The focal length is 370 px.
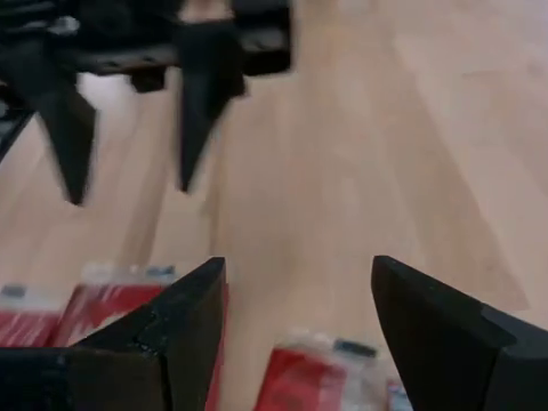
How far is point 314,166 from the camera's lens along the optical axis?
299mm

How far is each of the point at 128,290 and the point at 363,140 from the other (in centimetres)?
21.5

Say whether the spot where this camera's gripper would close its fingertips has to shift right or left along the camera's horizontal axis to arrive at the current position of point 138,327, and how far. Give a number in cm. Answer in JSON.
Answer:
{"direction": "left", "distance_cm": 3.1}

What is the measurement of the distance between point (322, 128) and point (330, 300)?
0.166 m

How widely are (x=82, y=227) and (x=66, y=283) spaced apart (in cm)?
4.9

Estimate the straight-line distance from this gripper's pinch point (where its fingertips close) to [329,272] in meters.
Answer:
0.130

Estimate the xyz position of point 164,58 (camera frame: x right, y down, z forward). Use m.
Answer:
(-0.057, -0.076, 0.190)

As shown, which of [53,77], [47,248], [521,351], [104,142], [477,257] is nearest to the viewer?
[521,351]

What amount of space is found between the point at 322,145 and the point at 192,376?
0.263m

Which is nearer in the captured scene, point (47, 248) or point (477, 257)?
point (477, 257)

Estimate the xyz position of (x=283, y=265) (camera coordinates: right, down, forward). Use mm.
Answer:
(6, 39, 240)

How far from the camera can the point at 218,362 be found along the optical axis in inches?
7.98

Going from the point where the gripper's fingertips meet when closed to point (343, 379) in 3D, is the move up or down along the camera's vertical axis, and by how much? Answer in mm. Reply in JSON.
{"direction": "down", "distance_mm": 66}

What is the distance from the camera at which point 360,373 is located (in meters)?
0.183

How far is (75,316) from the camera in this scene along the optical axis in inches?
8.71

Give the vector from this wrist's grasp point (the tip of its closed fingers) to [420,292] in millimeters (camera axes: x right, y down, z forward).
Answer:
(25, 0, -28)

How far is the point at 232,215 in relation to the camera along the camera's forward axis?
0.273 metres

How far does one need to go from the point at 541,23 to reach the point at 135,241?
1.568ft

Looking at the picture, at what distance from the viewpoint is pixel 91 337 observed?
6.1 centimetres

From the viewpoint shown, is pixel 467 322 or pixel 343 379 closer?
pixel 467 322

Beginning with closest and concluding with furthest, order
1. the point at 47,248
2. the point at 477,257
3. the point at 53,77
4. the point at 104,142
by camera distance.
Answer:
the point at 53,77
the point at 477,257
the point at 47,248
the point at 104,142

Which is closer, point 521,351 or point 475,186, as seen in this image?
point 521,351

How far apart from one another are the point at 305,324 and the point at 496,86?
11.41 inches

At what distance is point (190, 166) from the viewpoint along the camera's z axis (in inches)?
7.08

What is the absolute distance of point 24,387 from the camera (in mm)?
35

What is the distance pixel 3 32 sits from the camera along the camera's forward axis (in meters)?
0.170

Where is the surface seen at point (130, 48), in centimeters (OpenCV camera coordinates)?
(-7.4, -8.1, 18.9)
